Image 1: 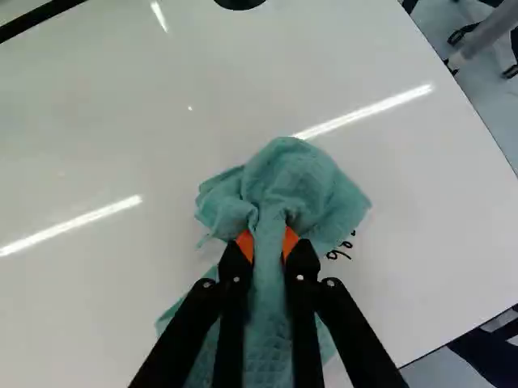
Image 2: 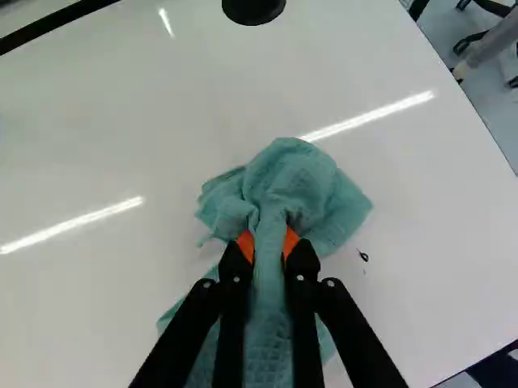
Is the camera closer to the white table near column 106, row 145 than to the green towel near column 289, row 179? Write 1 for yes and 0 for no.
0

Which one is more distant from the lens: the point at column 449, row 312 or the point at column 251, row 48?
the point at column 251, row 48

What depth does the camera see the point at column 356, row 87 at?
about 23.7 centimetres

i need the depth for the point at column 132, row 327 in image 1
about 19.4 centimetres

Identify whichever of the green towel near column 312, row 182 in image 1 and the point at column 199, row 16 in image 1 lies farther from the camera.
the point at column 199, row 16 in image 1

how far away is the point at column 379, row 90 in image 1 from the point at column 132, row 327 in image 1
about 38.2 centimetres

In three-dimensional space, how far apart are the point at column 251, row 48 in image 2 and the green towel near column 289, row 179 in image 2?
about 21.6 centimetres

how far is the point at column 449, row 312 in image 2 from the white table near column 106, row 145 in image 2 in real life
about 42.1 centimetres

